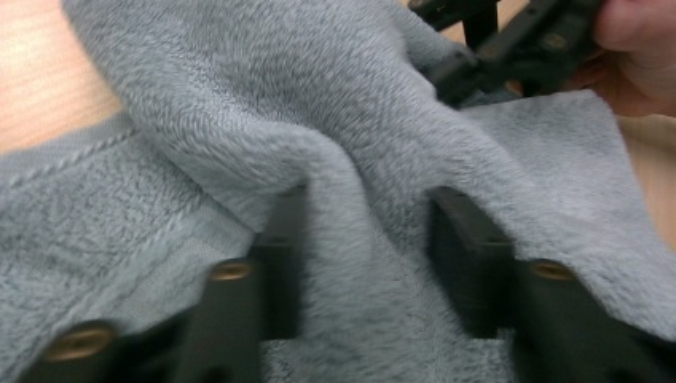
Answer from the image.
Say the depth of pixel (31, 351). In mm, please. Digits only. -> 84
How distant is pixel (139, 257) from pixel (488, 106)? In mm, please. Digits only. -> 155
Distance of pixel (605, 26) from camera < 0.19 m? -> yes
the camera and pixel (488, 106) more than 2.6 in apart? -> yes
